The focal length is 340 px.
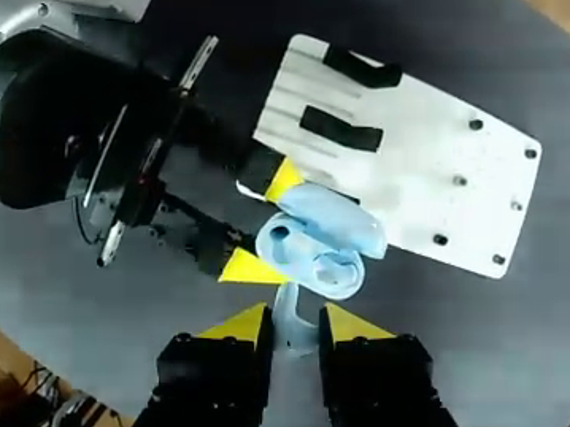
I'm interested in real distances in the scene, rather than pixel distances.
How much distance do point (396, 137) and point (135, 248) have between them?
0.275 meters

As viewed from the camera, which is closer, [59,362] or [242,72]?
[242,72]

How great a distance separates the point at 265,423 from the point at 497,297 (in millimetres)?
302

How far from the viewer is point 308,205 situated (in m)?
0.132

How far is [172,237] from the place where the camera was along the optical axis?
0.519 ft

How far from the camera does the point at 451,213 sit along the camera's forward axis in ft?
0.988

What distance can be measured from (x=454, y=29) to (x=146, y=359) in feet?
1.622

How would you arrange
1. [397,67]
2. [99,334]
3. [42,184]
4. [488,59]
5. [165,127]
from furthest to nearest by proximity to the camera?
[99,334]
[488,59]
[397,67]
[165,127]
[42,184]

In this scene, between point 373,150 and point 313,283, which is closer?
point 313,283

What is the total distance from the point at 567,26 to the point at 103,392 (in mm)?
1961

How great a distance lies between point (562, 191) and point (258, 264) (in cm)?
37.8

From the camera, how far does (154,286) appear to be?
32.0 cm

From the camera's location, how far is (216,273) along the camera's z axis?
153mm

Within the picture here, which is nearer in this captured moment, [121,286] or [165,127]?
[165,127]

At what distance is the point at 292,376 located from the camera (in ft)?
1.082

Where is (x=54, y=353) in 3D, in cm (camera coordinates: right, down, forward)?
(-30.1, 18.7, 33.6)

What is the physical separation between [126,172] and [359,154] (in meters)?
0.210

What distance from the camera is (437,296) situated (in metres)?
0.317

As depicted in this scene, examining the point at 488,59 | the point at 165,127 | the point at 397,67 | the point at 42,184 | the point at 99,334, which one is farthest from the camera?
the point at 99,334

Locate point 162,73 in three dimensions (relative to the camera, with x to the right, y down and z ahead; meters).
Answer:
(-0.123, -0.136, 0.297)

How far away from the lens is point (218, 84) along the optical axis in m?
0.298

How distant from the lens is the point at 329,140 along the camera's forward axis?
0.917 ft

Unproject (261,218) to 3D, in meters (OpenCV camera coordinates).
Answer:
(-0.022, 0.004, 0.310)
